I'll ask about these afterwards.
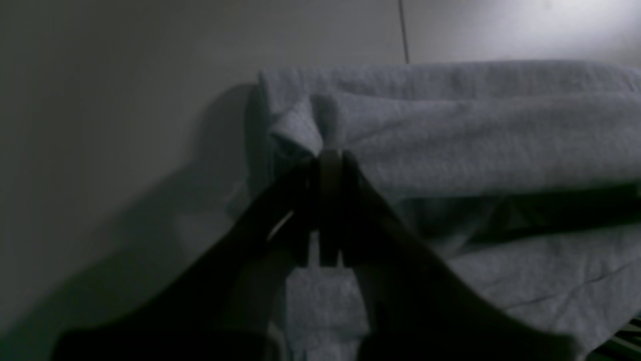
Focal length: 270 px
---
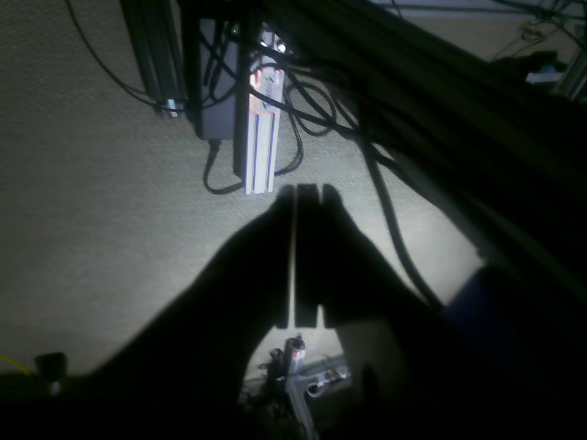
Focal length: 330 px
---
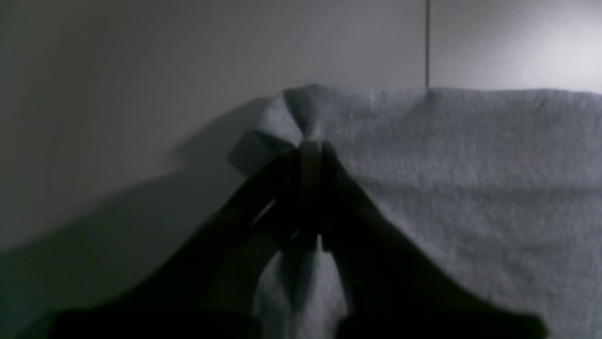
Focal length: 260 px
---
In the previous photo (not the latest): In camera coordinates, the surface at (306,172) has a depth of 78.6 cm.
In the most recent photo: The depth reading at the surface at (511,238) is 13.6 cm.
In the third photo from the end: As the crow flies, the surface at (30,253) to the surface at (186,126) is 8.9 cm.
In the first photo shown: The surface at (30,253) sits 12.0 cm from the camera.
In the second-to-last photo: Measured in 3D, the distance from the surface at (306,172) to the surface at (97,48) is 45.1 cm.
